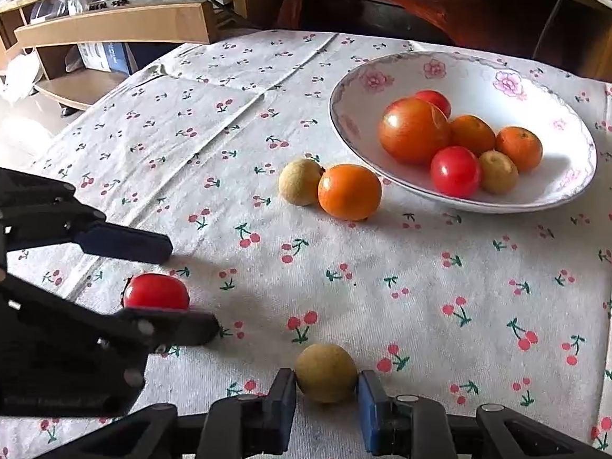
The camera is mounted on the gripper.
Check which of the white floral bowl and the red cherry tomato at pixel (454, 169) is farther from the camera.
white floral bowl
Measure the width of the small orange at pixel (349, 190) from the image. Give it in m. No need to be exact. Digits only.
0.03
